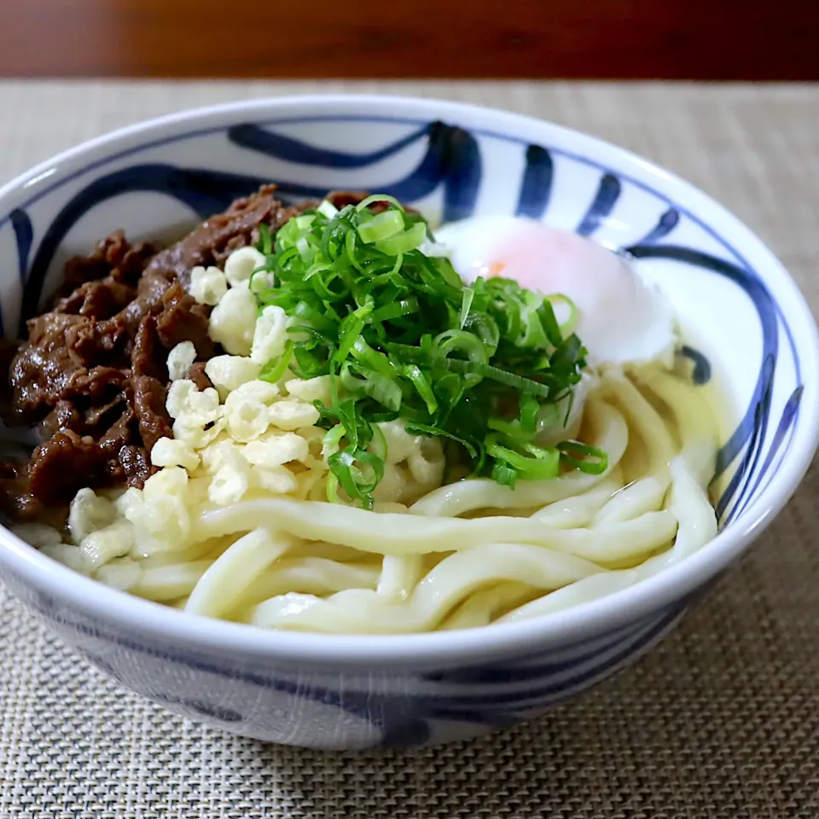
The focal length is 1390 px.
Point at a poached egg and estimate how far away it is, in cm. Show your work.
Location: (572, 275)
Endpoints: (450, 223), (676, 342)
Size in pixels = √((676 − 450)² + (342 − 223)²) = 255 px
True size ≈ 6.0 cm
Distance = focal length × true size ÷ size in pixels = 1390 × 6.0 ÷ 255 = 32.7 cm
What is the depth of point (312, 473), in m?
0.275
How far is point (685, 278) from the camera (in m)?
0.330
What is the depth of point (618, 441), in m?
0.304
